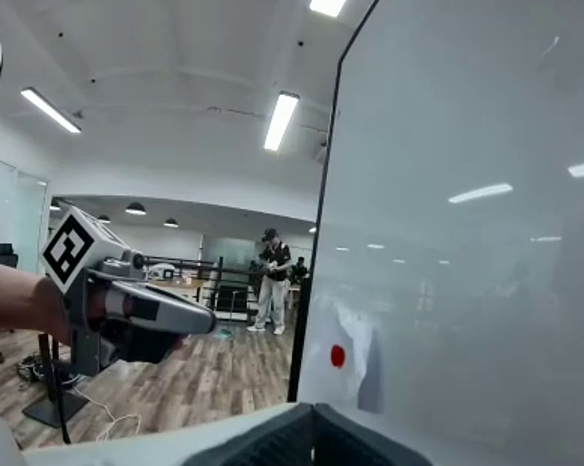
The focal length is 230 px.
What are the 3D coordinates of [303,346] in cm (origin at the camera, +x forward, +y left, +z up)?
(46.1, -2.2, -25.0)

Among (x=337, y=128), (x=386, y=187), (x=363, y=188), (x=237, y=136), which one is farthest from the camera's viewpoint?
(x=237, y=136)

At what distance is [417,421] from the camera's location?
0.386 feet

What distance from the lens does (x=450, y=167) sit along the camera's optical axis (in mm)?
169

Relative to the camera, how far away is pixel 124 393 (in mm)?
1484

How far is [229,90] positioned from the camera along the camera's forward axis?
11.720 feet

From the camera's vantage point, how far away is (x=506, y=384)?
7.3 centimetres

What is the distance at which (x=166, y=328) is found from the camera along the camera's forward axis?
0.183 metres

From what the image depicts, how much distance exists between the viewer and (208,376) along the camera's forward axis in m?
2.069

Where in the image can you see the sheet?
(357, 355)

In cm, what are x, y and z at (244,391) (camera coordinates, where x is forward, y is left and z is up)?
(185.2, 50.3, -151.6)

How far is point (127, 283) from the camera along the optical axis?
199 millimetres

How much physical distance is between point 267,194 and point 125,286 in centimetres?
453.1

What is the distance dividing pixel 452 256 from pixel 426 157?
10.9 centimetres

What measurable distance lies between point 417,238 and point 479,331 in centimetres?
10.3

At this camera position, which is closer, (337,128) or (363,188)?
(363,188)

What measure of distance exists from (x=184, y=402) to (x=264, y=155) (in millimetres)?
4199

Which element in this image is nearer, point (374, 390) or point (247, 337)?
point (374, 390)
